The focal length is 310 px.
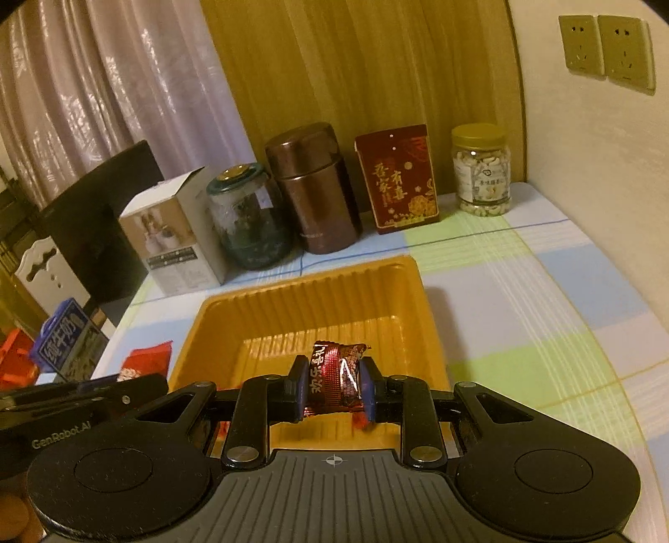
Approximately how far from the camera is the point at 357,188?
1.699 ft

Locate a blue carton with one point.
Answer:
(67, 336)

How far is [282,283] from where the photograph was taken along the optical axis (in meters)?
0.37

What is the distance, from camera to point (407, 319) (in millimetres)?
321

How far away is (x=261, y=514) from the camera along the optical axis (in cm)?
4.0

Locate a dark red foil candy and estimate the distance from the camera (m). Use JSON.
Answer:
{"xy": [335, 376], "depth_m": 0.132}

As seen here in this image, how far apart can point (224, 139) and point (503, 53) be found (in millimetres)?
1230

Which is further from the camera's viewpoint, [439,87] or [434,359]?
[439,87]

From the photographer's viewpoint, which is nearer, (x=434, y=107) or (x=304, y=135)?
(x=304, y=135)

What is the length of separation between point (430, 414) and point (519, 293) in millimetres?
330

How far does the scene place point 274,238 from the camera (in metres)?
0.49

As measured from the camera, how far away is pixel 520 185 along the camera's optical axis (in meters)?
0.52

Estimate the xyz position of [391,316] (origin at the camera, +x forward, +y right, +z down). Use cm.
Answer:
(36.4, 6.6, 3.2)

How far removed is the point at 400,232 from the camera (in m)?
0.50

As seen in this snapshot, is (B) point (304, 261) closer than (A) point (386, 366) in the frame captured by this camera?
No

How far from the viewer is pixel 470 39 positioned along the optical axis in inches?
14.16

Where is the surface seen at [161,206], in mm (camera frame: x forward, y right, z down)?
(413, -267, -125)

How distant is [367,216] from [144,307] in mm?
469

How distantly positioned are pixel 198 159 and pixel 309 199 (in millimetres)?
1128
